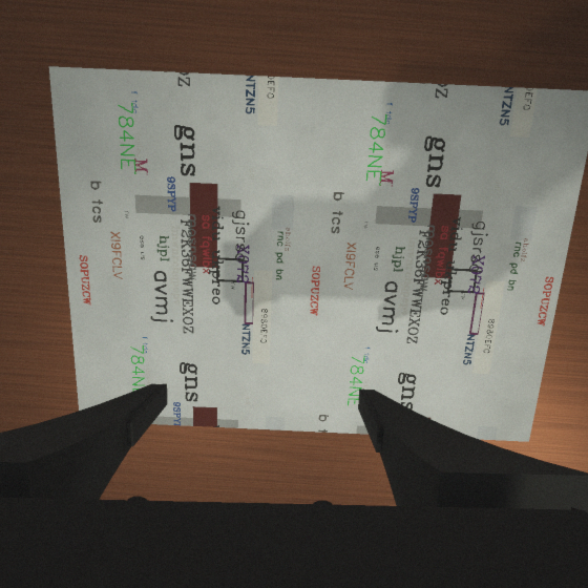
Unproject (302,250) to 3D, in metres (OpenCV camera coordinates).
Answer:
(0.005, -0.026, 0.177)

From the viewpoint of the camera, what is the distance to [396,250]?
0.579 ft

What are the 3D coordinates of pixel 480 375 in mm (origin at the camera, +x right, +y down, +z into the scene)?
(118, 52, 190)

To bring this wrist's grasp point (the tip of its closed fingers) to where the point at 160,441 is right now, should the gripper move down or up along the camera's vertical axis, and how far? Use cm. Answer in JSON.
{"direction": "down", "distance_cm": 5.7}

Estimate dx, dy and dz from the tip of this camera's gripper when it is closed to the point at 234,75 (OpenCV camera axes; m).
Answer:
(-0.019, -0.160, 0.039)

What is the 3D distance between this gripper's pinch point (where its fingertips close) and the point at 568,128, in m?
0.21

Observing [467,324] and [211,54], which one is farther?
[467,324]

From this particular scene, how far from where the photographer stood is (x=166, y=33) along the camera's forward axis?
0.519ft

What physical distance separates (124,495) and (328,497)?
14.1 centimetres

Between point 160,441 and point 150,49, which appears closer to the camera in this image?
point 150,49

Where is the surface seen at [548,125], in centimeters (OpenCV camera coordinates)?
(14.0, -9.2, 16.4)

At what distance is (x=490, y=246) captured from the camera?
176mm

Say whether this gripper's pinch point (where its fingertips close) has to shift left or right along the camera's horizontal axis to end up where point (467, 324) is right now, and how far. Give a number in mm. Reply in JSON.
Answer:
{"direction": "right", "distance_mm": 119}

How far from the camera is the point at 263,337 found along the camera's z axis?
0.19 meters

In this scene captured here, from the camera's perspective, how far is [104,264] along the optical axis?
7.07 inches

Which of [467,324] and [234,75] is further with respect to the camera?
[467,324]

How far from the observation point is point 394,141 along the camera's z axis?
0.17 metres

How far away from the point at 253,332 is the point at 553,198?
0.19m

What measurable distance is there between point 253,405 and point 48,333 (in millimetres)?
137

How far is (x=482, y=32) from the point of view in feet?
0.52

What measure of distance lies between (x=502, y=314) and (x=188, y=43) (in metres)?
0.23

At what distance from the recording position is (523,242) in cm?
17.5

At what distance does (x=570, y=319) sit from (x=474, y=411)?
0.08 meters

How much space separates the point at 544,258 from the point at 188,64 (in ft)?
0.75

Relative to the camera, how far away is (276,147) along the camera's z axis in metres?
0.17
